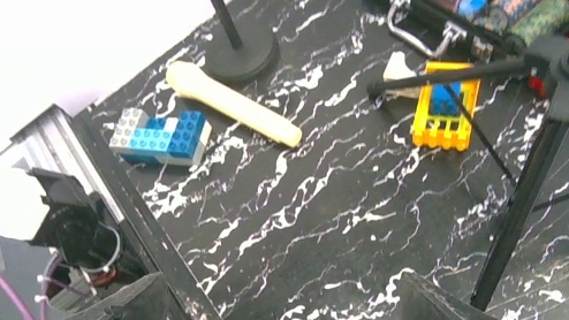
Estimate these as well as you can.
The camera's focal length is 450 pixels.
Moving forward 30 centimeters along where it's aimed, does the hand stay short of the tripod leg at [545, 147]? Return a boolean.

false

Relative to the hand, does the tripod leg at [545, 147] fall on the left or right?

right

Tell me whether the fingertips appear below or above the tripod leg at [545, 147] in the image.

below

